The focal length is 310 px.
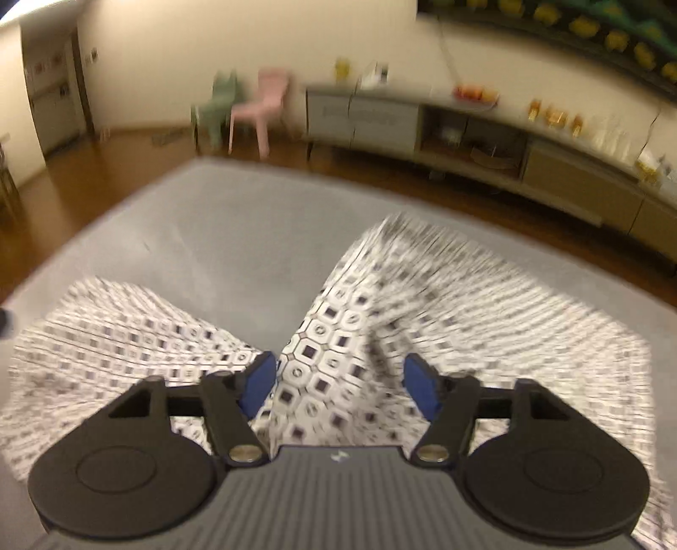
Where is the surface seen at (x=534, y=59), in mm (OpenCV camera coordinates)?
(935, -1113, 1000)

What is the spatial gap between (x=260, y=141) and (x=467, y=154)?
1.250 metres

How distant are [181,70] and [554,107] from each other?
285.5 cm

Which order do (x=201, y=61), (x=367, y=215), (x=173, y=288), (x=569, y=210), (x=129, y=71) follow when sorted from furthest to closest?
(x=129, y=71) > (x=201, y=61) > (x=569, y=210) > (x=367, y=215) > (x=173, y=288)

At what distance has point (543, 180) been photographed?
1.090 m

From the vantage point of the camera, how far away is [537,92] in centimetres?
110.6

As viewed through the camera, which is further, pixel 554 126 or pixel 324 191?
pixel 554 126

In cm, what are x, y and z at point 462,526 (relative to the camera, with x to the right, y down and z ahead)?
(2.2, 4.2, 4.2)

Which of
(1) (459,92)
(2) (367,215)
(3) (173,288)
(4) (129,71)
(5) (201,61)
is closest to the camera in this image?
(3) (173,288)

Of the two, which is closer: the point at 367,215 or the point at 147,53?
the point at 367,215

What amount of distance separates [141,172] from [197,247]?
102.25 inches

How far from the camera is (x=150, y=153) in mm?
2659

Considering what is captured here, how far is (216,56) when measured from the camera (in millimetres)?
1838

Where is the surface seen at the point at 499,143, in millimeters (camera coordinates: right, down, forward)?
(788, -731, 1313)

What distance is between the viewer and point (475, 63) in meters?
1.186

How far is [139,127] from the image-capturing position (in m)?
2.752

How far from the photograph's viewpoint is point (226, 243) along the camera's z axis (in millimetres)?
456

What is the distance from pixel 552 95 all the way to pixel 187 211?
1.643 m

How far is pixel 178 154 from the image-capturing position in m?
2.460

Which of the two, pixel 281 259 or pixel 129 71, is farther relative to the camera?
pixel 129 71

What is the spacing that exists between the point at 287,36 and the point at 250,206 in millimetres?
1805

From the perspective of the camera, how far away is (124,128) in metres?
2.898

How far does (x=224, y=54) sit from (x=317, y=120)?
1.229 metres
